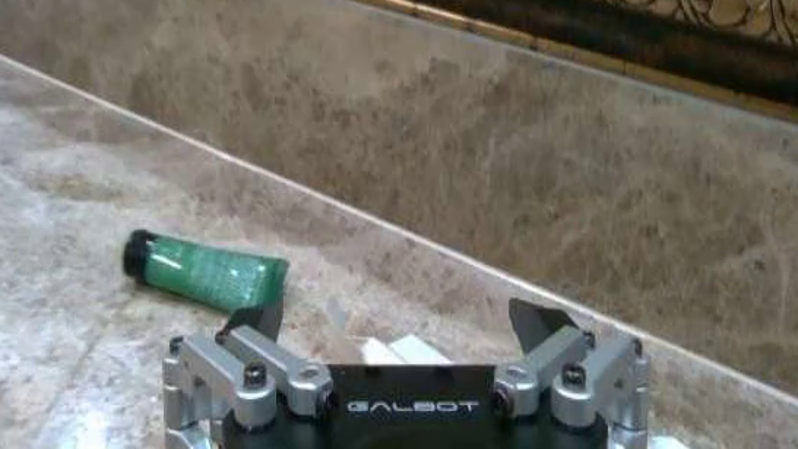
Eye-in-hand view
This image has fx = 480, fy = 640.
Seen from the camera, the small green tube lies at a depth of 295 mm.
The real-world length of the small green tube comes to approximately 102 mm.
